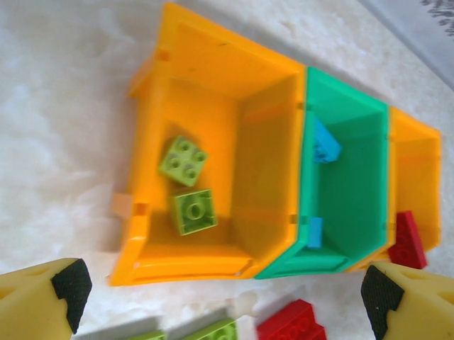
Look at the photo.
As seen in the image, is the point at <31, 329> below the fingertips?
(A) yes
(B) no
(A)
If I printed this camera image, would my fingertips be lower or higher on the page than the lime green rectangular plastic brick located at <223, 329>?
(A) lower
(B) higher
(B)
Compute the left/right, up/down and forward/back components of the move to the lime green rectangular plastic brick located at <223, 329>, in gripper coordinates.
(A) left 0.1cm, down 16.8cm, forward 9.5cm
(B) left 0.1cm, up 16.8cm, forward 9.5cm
(A)
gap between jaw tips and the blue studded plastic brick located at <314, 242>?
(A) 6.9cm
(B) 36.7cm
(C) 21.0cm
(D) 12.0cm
(C)
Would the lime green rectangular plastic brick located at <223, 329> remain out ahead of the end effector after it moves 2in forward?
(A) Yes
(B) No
(A)
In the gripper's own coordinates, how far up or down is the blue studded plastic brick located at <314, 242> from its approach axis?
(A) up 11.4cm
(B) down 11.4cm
(B)
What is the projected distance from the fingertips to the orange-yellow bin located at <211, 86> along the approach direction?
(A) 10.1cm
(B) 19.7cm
(B)
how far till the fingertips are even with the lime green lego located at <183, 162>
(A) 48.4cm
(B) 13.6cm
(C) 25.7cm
(B)
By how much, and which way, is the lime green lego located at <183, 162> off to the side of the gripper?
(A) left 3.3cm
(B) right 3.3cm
(A)
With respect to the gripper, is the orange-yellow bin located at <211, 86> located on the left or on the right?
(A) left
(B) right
(A)
